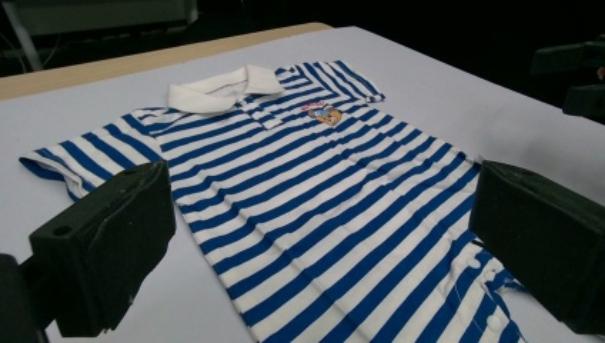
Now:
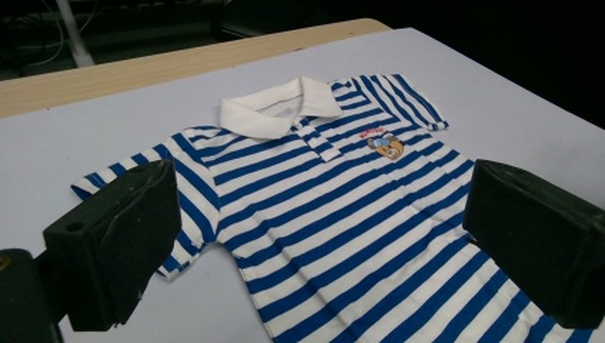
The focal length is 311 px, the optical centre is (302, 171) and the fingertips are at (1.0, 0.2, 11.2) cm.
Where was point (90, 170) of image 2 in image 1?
[40, 146]
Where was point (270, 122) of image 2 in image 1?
[216, 100]
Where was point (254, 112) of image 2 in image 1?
[201, 94]
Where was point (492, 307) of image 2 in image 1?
[420, 230]
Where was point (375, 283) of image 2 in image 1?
[311, 218]
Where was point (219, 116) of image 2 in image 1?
[167, 98]
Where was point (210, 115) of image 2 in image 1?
[160, 99]
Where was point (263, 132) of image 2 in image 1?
[209, 108]
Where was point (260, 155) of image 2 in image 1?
[206, 127]
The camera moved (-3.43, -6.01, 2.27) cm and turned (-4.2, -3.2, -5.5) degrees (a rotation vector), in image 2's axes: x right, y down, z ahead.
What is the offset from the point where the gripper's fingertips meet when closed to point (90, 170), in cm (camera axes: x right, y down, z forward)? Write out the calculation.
Same point in image 1: (40, 146)
Lens distortion: small
Without the rotation = (40, 146) rotated by (4.2, 3.2, 5.5) degrees = (70, 101)
Shift in y = 101 - 170 = -69 px
Pixels from centre = 101 - 171 = -70 px
Depth = (focal length · move down - pixels from centre · move ahead) / shift = (311 · (-6.01) - (-70) · 2.27) / (-69) = (-1869.11 - (-158.9)) / (-69) = -1710.21 / (-69) = 24.8 cm
Right of the camera ≈ -17.1 cm
Down from the camera ≈ -0.1 cm
Offset = (right, down, depth) - fingertips = (-17.1, -0.1, 24.8) - (1.0, 0.2, 11.2) = (-18.1, -0.3, 13.6) cm
Would the fingertips close on that exact spot? no
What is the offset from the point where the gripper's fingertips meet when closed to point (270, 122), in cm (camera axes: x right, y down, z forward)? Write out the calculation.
Same point in image 1: (216, 100)
Lens distortion: small
Without the rotation = (216, 100) rotated by (4.2, 3.2, 5.5) degrees = (241, 69)
Shift in y = 69 - 122 = -53 px
Pixels from centre = 69 - 171 = -102 px
Depth = (focal length · move down - pixels from centre · move ahead) / shift = (311 · (-6.01) - (-102) · 2.27) / (-53) = (-1869.11 - (-231.54)) / (-53) = -1637.57 / (-53) = 30.9 cm
Right of the camera = (x - centre x) · depth / focal length = (270 - 302) · 30.9 / 311 = -3.2 cm
Down from the camera = (y - centre y) · depth / focal length = (122 - 171) · 30.9 / 311 = -4.9 cm
Offset = (right, down, depth) - fingertips = (-3.2, -4.9, 30.9) - (1.0, 0.2, 11.2) = (-4.2, -5.1, 19.7) cm
Would the fingertips close on that exact spot? no
